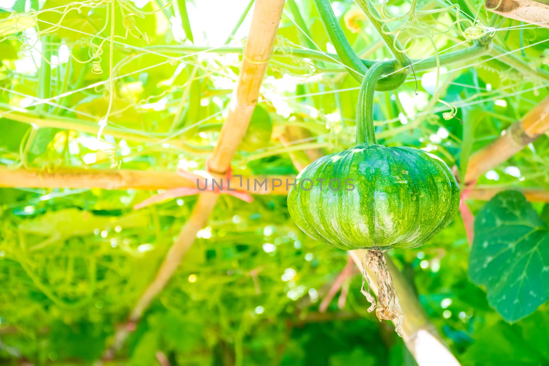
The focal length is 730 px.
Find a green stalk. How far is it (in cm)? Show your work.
Pixel: (368, 102)
Opposite edges: (359, 144), (379, 62)
Span in pixels = sqrt((379 - 359)^2 + (144 - 62)^2) = 84 px
Actual span: about 7.9 cm
Distance = focal length * actual span / span in pixels = 730 * 7.9 / 84 = 68.7 cm
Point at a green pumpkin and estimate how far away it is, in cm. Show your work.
Pixel: (373, 192)
Opposite edges: (288, 197), (459, 189)
Span in pixels = sqrt((459 - 288)^2 + (197 - 189)^2) = 171 px
Actual span: about 16.1 cm
Distance = focal length * actual span / span in pixels = 730 * 16.1 / 171 = 68.7 cm
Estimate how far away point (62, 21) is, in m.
0.852
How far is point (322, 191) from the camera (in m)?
0.694
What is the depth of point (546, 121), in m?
0.908
